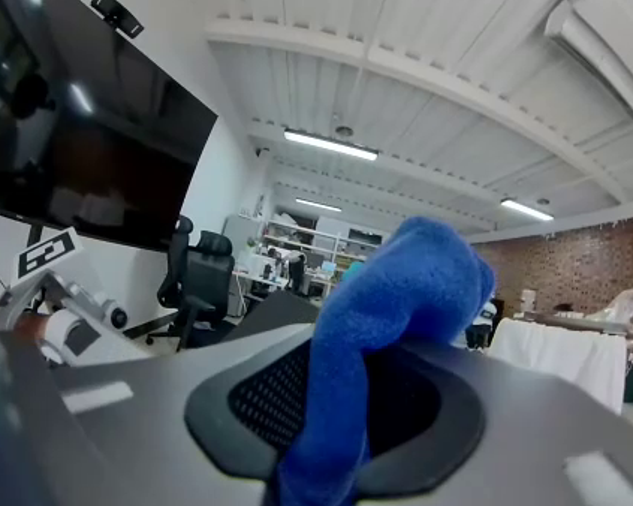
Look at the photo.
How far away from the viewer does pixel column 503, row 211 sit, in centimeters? 373.6 cm.
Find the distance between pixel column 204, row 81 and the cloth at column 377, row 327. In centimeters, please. 256.9 cm.
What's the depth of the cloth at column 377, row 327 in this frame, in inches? 3.0 in.
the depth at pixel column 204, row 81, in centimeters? 170.2 cm.
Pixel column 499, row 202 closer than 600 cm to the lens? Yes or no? Yes.
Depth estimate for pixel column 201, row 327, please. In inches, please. 64.6 in.
